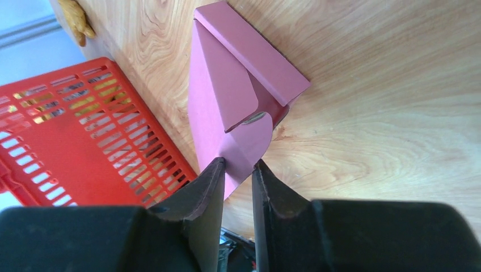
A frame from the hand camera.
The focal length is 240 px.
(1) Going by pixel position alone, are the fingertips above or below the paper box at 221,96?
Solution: below
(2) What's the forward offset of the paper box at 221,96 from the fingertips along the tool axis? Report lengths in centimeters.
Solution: 2.2 cm
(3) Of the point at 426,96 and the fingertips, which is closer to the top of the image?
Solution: the point at 426,96
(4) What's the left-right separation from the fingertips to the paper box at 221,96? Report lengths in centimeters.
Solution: left: 0.3 cm
